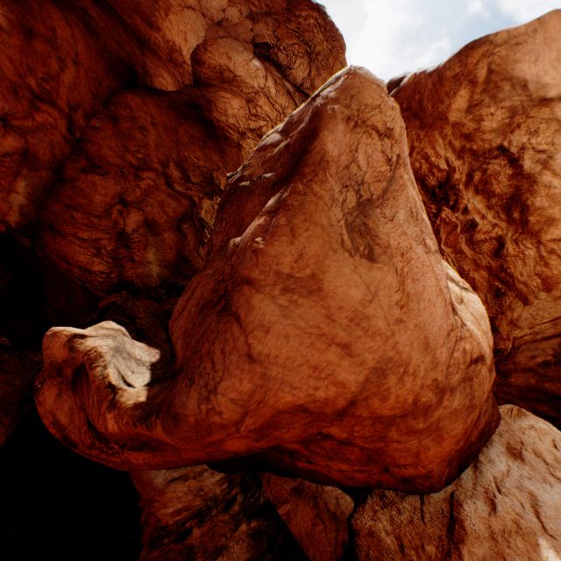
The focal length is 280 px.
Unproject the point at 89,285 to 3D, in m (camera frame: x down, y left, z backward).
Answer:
(0.22, 8.52, -12.53)

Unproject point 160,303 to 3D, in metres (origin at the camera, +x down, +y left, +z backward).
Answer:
(0.94, 4.87, -11.41)

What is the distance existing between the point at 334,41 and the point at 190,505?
30.1 metres

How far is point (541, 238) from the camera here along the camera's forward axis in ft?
43.0

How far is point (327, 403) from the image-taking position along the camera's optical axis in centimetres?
429

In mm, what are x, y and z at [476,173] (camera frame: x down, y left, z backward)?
(-5787, -10646, -15242)

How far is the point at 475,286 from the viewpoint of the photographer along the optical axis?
15.7 metres

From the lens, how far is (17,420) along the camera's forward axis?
13062 millimetres

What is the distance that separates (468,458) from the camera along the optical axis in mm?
7293

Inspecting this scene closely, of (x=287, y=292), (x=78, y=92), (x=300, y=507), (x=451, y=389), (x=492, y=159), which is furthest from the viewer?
(x=492, y=159)

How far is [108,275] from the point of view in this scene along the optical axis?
12555mm

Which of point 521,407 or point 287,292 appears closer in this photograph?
point 287,292

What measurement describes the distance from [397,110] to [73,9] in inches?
532

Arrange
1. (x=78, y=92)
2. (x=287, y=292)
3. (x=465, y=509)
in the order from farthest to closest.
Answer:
(x=78, y=92) > (x=465, y=509) > (x=287, y=292)

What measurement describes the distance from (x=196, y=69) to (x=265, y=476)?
1856cm

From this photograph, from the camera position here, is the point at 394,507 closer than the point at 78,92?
Yes

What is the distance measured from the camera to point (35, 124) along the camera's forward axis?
435 inches

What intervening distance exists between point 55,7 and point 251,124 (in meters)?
8.20

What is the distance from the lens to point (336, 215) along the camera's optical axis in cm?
465

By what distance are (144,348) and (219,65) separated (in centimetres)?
1428

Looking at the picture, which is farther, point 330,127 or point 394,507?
point 394,507

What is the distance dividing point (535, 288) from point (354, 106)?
14.3 m

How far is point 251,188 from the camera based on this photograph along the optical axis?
588 centimetres
